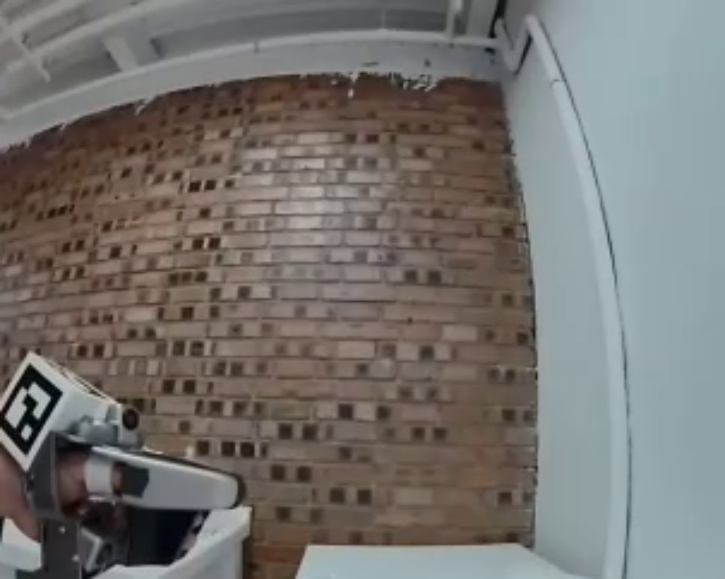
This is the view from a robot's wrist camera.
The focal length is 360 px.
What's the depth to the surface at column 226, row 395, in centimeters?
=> 100.9
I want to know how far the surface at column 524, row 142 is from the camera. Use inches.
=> 48.7
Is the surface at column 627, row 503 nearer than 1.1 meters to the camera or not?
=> yes
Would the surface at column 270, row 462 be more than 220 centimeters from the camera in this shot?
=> no
